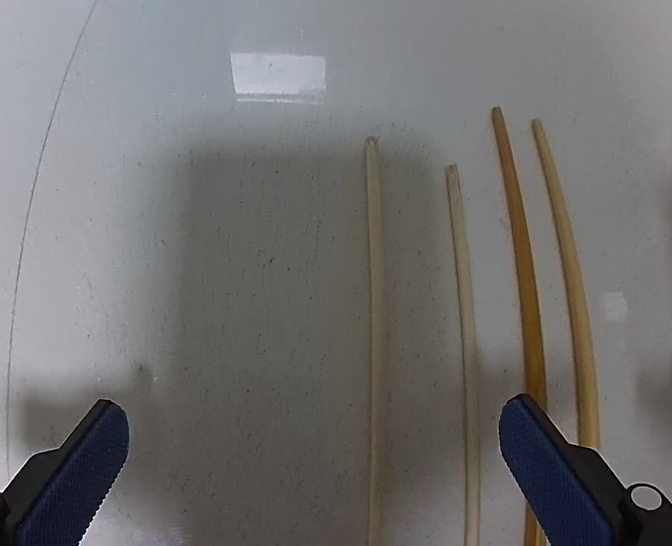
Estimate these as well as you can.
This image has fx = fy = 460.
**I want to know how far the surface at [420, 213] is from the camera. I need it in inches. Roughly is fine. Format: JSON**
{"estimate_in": 6}

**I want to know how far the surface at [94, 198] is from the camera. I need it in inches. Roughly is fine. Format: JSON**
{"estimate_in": 6}

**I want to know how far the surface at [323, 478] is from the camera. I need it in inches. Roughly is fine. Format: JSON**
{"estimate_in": 5}

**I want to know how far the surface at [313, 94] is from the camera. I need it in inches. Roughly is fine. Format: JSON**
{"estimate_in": 7}

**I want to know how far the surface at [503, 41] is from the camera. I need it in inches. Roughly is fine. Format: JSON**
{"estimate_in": 8}

